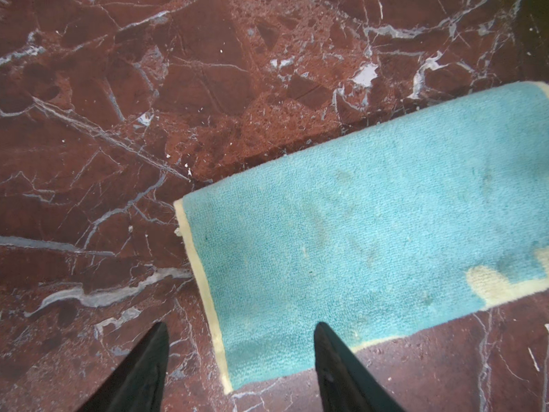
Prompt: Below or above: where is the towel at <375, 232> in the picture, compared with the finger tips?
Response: above

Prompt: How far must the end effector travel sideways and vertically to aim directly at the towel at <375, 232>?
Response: 9.1 cm right, 0.3 cm up

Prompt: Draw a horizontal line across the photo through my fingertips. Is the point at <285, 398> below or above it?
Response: below

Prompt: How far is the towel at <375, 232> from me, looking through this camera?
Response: 15.4 cm

